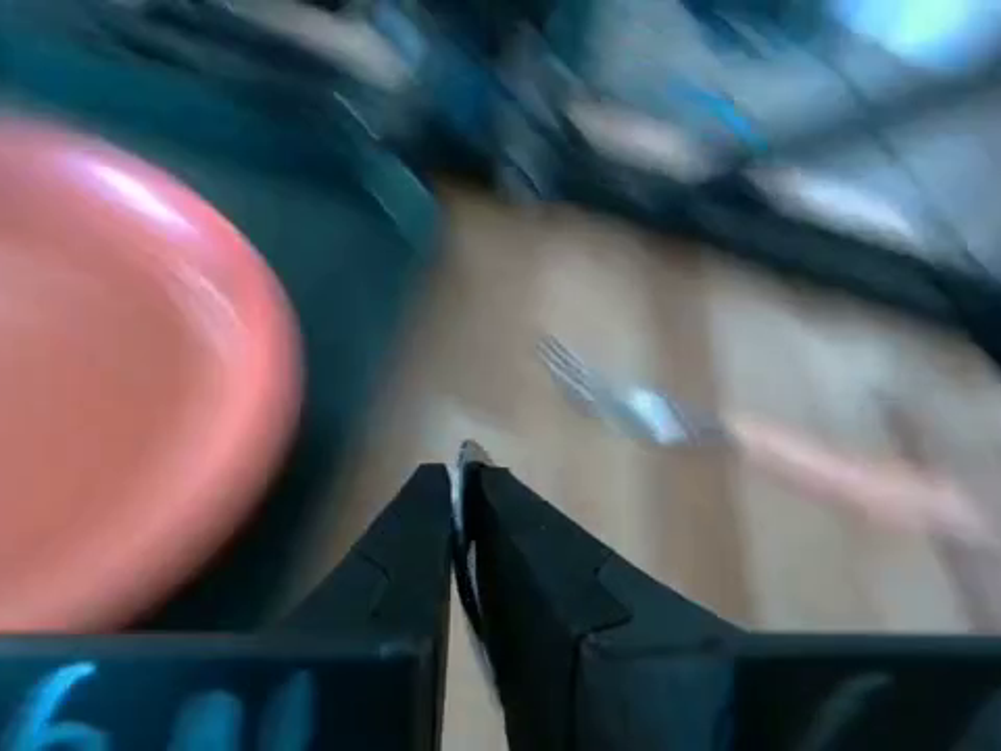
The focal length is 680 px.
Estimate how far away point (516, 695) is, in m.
0.08
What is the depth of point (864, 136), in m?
0.40
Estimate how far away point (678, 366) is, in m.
0.34
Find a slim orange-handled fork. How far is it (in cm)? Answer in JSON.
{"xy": [912, 499], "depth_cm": 30.8}
